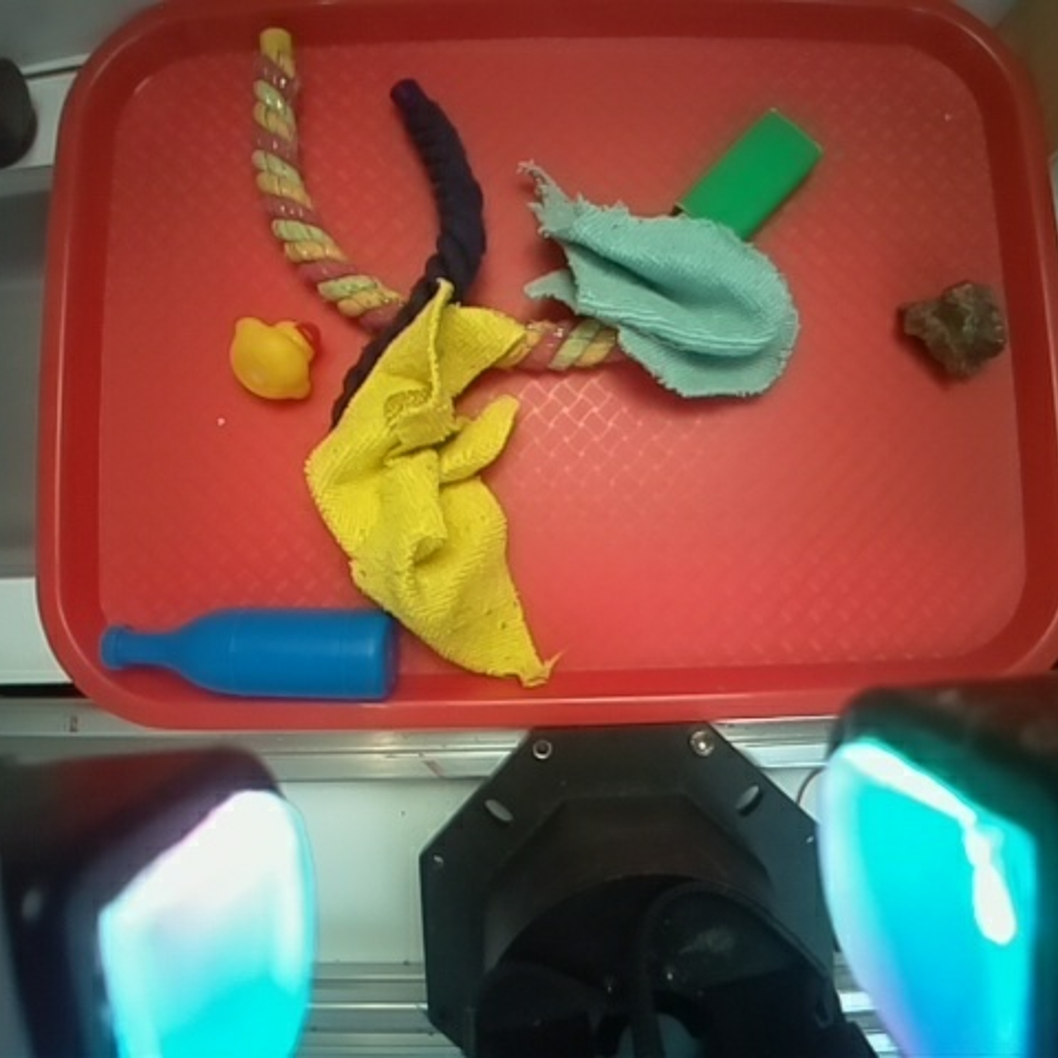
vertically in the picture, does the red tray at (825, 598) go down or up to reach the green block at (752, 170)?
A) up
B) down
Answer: A
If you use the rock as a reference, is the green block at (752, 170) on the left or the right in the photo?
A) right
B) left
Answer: B
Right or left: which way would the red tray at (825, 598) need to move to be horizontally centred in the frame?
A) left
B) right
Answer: A
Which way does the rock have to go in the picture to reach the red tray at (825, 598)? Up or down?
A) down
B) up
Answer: A
